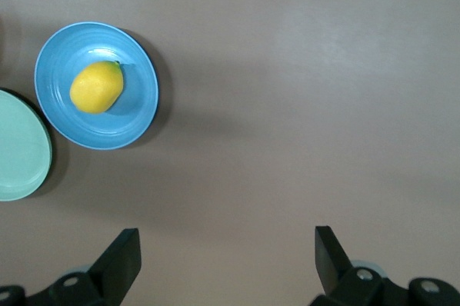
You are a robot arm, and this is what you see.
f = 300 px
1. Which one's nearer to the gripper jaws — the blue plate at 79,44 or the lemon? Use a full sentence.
From the fingertips, the nearer of the blue plate at 79,44 and the lemon is the lemon.
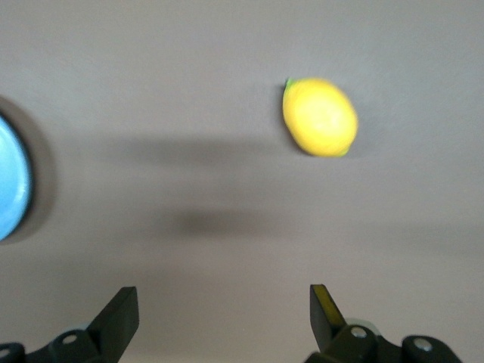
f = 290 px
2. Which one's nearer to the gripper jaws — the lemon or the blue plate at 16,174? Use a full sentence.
From the fingertips, the nearer of the lemon and the blue plate is the lemon.
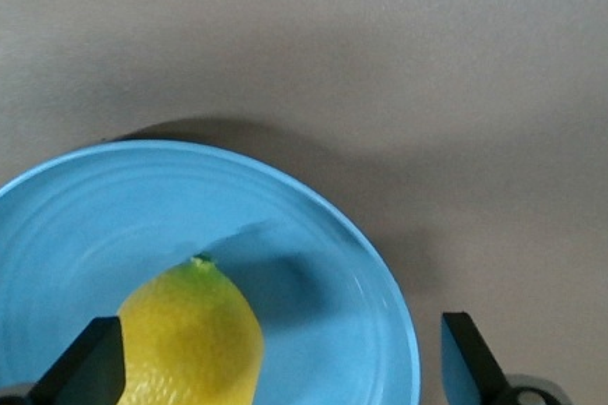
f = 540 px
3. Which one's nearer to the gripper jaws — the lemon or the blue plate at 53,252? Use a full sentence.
From the fingertips, the nearer of the lemon and the blue plate is the lemon.
